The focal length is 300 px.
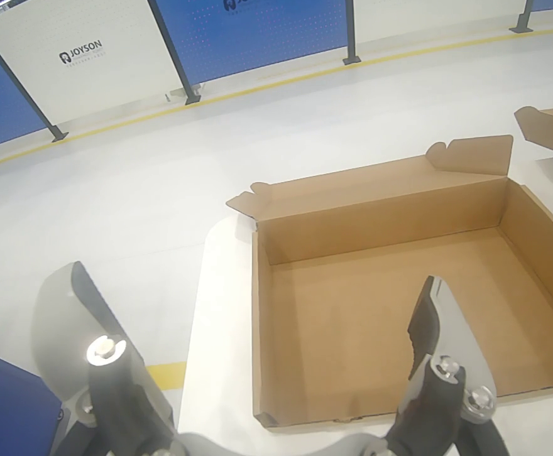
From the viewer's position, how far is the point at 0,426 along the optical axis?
769 mm

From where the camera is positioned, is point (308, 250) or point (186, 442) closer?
point (186, 442)

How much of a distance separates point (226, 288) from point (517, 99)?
7.904 ft

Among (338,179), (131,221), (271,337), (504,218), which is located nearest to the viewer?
(271,337)

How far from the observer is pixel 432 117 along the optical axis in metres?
1.994

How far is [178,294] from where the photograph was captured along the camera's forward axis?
136.1 centimetres

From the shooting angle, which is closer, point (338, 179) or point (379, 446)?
point (379, 446)

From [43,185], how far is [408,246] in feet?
9.966

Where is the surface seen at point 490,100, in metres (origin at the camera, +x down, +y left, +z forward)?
(-0.837, -1.397, 1.997)

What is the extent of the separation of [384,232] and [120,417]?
0.372 m

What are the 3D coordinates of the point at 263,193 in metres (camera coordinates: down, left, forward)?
(-0.066, 0.025, 0.593)

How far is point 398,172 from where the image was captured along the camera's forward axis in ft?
1.848

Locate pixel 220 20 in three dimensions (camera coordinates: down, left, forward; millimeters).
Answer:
(-1737, 467, 2685)

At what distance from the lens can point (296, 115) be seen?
94.18 inches

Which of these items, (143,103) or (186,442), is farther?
(143,103)

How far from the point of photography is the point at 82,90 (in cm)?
305.0

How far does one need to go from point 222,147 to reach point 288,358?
7.014ft

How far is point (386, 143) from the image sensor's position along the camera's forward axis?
1878mm

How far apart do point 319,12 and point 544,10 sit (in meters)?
2.004

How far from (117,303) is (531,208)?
1543mm

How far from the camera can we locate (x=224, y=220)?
0.502 m

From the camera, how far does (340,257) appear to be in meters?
0.400

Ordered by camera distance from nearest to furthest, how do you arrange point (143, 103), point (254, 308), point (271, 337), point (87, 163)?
point (254, 308), point (271, 337), point (87, 163), point (143, 103)
